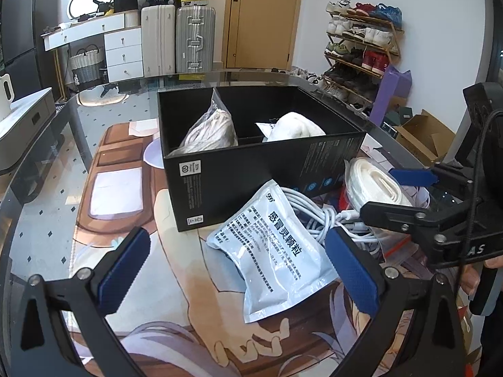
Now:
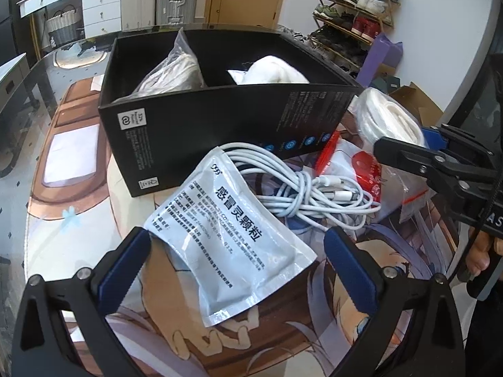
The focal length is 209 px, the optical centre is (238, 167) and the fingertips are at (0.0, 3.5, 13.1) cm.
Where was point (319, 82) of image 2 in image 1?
[333, 133]
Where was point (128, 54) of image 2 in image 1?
[171, 108]
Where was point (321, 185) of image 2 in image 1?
[342, 218]
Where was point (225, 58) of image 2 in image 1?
[253, 112]
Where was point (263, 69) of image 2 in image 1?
[287, 125]
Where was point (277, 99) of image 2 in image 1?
[300, 150]
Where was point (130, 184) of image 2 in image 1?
[179, 220]
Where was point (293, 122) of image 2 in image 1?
[313, 167]
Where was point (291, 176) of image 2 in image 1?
[318, 213]
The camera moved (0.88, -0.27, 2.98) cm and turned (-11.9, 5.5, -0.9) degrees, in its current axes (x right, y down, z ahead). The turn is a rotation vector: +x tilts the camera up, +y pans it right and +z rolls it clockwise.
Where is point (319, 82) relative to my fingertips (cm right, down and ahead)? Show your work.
Same point in image 1: (333, 133)
Lens distortion: too large to triangulate
Depth by eye: about 16.8 cm
Right of the camera: about 7.3 cm
Down from the camera: about -7.7 cm
From the fingertips = (right, down, depth) - fingertips = (7.3, -7.7, 16.8) - (0.0, 3.5, 13.1) = (7.3, -11.2, 3.7) cm
Between the fingers? no
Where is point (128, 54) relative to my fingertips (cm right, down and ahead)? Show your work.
Same point in image 1: (171, 108)
Lens distortion: too large to triangulate
Depth by eye: about 14.4 cm
Right of the camera: about -9.6 cm
Down from the camera: about -9.9 cm
From the fingertips = (right, down, depth) - fingertips = (-9.6, -9.9, 14.4) - (0.0, 3.5, 13.1) = (-9.6, -13.4, 1.3) cm
Between the fingers? no
